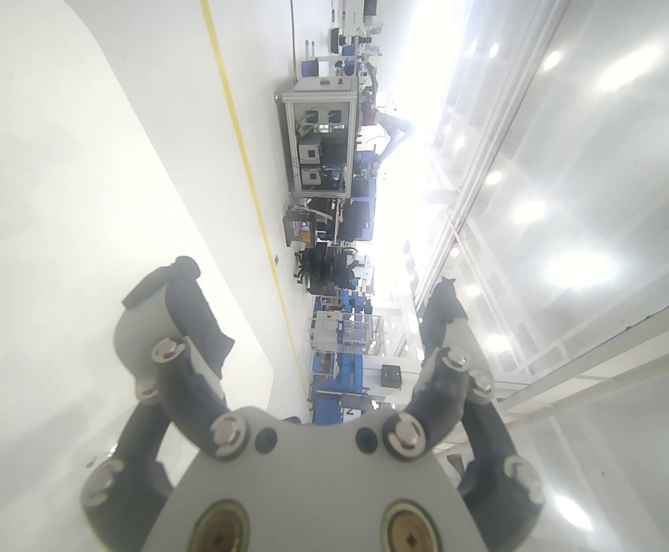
Looking at this photo, is the bench at <78, 156> or the spot at pixel <468, 108> farther from where the picture was taken? Reply in plain English. Looking at the bench at <78, 156> and the spot at pixel <468, 108>, the one further back is the spot at pixel <468, 108>.
Does the spot at pixel <433, 219> sit beyond the 500 centimeters mark from the camera? Yes
Between the spot at pixel <395, 432> and the spot at pixel <249, 274>, what's closest to the camera? Reply in plain English. Between the spot at pixel <395, 432> and the spot at pixel <249, 274>, the lens is nearest to the spot at pixel <395, 432>.
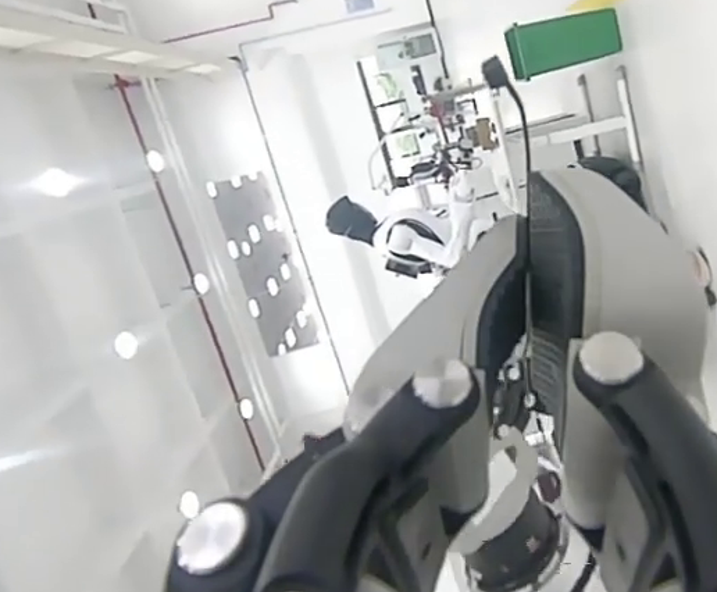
Looking at this photo, is the spot at pixel <653, 459> or the spot at pixel <417, 60> farther from where the picture was taken? Reply in plain English. Looking at the spot at pixel <653, 459> and the spot at pixel <417, 60>, the one further back is the spot at pixel <417, 60>.
Does the box at <566, 45> sit beyond the 100 centimeters mark from the camera? Yes
Between the spot at pixel <211, 385> and the spot at pixel <488, 15>, what's closest to the camera? Reply in plain English. Between the spot at pixel <211, 385> and the spot at pixel <488, 15>, the lens is nearest to the spot at pixel <488, 15>.
